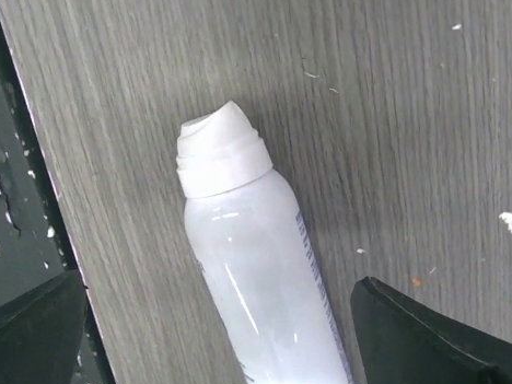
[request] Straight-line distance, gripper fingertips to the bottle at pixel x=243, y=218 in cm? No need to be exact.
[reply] Approximately 3 centimetres
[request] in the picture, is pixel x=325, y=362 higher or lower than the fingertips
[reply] Lower
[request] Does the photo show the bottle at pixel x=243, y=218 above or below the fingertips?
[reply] Above
